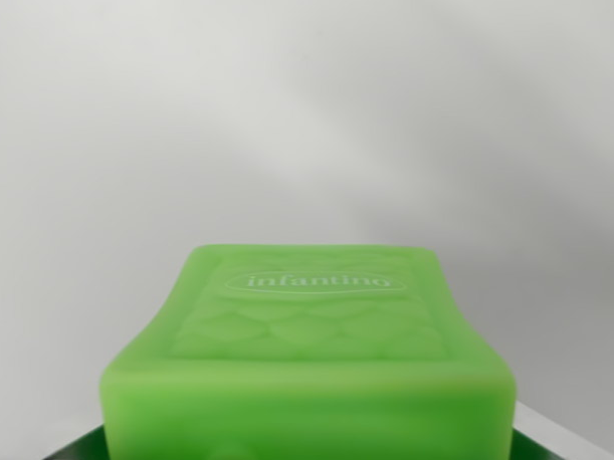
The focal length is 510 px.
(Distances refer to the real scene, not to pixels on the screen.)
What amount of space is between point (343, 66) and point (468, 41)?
0.170ft

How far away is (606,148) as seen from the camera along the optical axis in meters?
0.217

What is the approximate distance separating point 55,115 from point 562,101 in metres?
0.213

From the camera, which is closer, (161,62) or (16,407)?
(161,62)

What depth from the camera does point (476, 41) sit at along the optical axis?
0.207 meters

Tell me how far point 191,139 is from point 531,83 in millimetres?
145

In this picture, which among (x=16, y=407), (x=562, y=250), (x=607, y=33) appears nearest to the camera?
(x=607, y=33)

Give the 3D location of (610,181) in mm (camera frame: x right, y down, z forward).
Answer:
(133, -21, 221)

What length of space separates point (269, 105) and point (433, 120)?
0.070m

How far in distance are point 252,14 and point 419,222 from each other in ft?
0.369

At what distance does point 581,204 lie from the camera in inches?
8.80

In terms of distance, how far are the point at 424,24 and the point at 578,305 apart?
146mm

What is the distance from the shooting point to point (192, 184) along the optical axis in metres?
0.225

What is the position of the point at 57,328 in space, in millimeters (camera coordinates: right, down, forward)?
(-118, 47, 245)

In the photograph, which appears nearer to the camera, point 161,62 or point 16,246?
point 161,62

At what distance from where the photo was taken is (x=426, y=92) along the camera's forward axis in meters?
0.213

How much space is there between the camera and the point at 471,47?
8.17 inches

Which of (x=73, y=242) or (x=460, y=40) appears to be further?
(x=73, y=242)

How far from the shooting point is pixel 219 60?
21.1 cm

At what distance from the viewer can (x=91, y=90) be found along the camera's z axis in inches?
8.50

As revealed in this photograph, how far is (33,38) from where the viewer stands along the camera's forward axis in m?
0.211

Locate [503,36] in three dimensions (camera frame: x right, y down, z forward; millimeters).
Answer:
(80, -79, 206)

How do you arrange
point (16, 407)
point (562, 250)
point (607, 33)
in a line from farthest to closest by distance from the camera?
point (16, 407), point (562, 250), point (607, 33)
